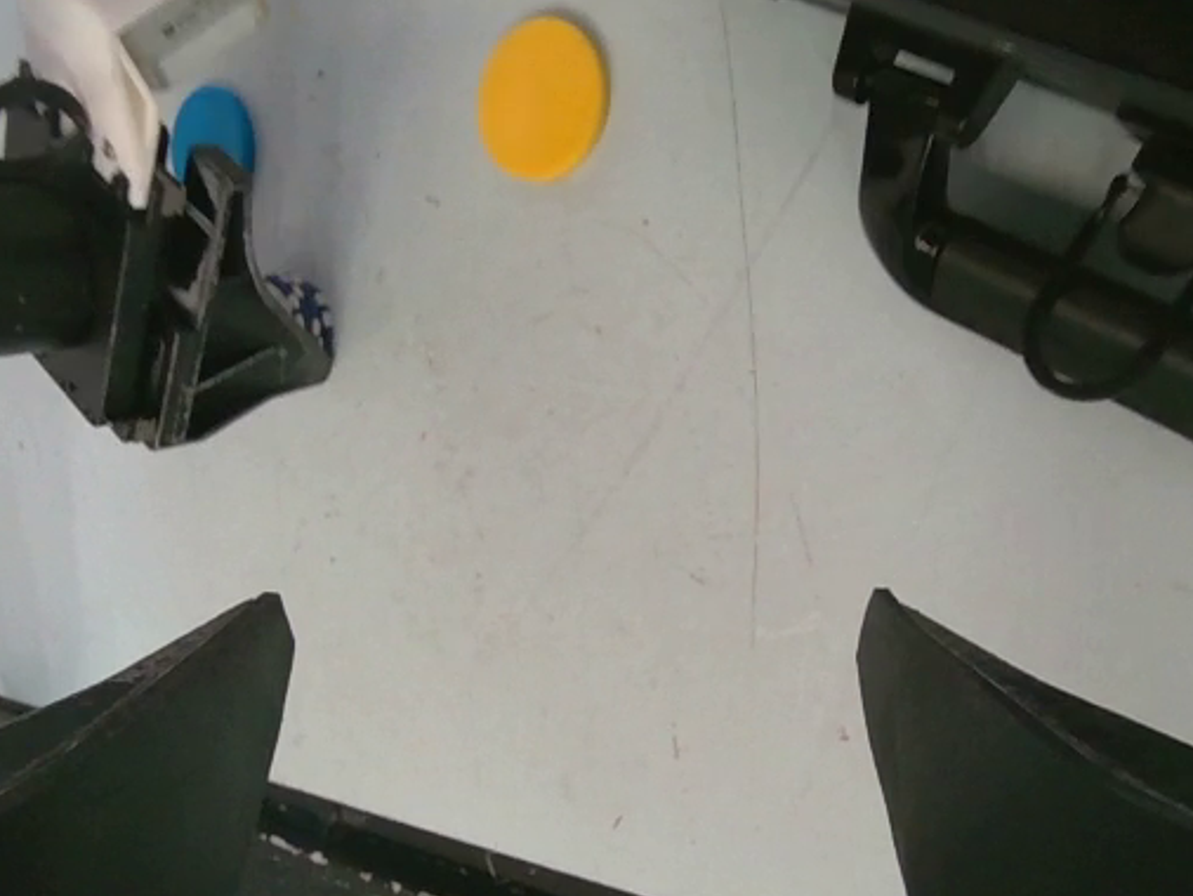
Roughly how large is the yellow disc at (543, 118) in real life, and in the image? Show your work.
Physical size ≈ 5.0 cm
Edge pixels: (543, 17), (543, 180)
Apparent size = 180 - 17 = 163 px
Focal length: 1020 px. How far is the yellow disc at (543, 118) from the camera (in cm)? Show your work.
Depth = focal length · physical size / apparent size = 1020 · 5.0 / 163 = 31.3 cm
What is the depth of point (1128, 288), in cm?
22.1
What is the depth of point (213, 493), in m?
0.462
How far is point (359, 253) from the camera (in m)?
0.388
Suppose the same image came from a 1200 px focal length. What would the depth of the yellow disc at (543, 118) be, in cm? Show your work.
Depth = focal length · physical size / apparent size = 1200 · 5.0 / 163 = 36.8 cm
